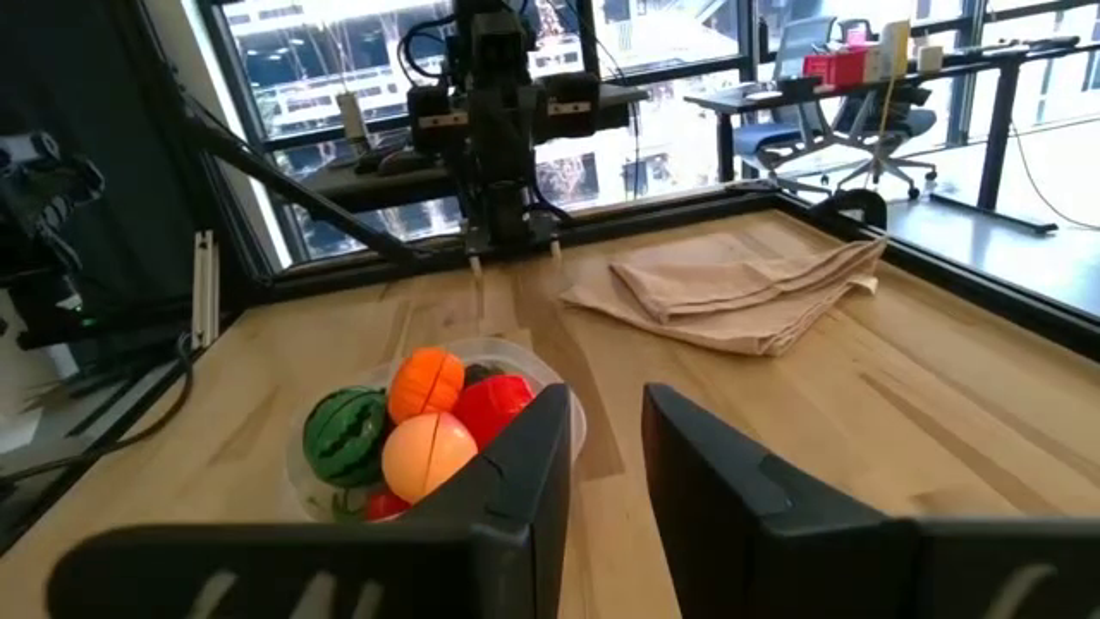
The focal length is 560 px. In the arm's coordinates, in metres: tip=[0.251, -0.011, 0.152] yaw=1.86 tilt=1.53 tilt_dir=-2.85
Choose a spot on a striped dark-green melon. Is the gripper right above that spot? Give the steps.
Striped dark-green melon: at (346, 432)
Spot straight below the gripper: below the image
Gap right in the image ~ -0.149 m
Gap up in the image ~ 0.170 m
Image right, in the arm's axes = (cos(yaw), sin(yaw)) = (cos(1.86), sin(1.86)) = (-0.285, 0.958)
Image up, in the arm's axes = (-sin(yaw), cos(yaw)) = (-0.958, -0.285)
Move = gap right * image right + gap up * image up = -0.149 * (-0.285, 0.958) + 0.170 * (-0.958, -0.285) = (-0.120, -0.191) m
Goal = tip + move = (0.251, -0.011) + (-0.120, -0.191) = (0.131, -0.202) m
Length of the move = sqrt((-0.120)**2 + (-0.191)**2) = 0.226 m
Lined up (within 0.02 m)? 0.226 >= 0.02, so no
